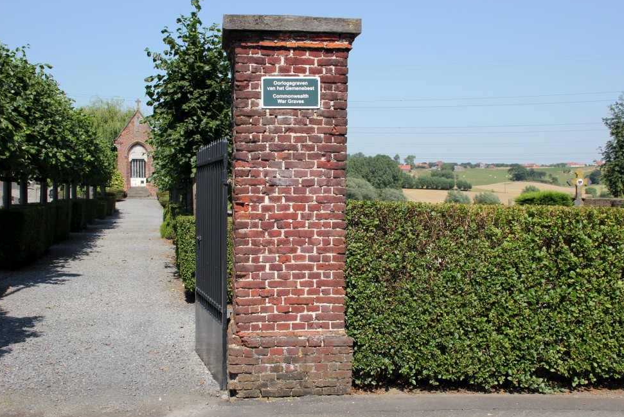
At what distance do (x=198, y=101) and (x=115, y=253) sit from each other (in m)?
7.12

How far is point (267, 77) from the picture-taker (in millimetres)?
5520

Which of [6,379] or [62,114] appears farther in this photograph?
[62,114]

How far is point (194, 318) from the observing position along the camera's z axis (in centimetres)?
944

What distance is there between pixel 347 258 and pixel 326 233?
34 centimetres

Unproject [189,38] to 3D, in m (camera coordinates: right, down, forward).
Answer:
(-2.56, -3.55, 12.71)

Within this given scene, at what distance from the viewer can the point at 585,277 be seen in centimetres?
569

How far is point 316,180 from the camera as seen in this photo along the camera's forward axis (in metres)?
5.55

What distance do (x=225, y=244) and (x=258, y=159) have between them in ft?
3.04

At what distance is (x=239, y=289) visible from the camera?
18.1ft

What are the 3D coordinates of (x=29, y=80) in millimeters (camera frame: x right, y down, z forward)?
(-7386, -3333, 15944)

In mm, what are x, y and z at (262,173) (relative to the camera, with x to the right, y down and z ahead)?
(-446, -316, 5490)

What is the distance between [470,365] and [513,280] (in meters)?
0.89

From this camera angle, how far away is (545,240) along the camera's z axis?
5711mm

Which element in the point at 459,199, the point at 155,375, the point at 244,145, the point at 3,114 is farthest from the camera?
the point at 459,199

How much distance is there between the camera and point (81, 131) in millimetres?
24424

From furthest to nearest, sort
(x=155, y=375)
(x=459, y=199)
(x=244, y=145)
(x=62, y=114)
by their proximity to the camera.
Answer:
(x=459, y=199), (x=62, y=114), (x=155, y=375), (x=244, y=145)

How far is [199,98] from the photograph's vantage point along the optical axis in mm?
12432

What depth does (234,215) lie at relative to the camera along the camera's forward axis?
5.51 metres

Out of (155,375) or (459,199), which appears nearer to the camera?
(155,375)

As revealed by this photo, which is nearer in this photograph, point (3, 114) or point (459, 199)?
point (3, 114)

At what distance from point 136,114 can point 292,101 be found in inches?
2531

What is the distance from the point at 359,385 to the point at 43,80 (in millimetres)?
16252
